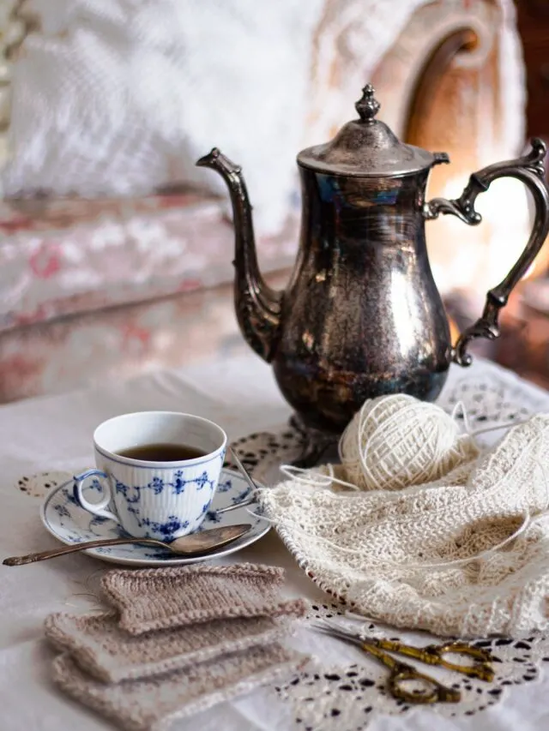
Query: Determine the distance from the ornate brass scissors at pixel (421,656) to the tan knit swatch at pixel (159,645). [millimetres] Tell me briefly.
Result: approx 142 millimeters
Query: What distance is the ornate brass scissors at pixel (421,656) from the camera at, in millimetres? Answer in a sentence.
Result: The ornate brass scissors at pixel (421,656) sit about 749 millimeters away.
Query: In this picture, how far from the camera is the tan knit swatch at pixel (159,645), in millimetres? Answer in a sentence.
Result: The depth is 730 millimeters.
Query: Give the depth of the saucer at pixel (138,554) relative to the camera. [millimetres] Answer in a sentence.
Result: The camera is 830 millimeters from the saucer at pixel (138,554).
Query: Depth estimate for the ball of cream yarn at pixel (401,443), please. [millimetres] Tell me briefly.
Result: Roughly 891 millimeters.
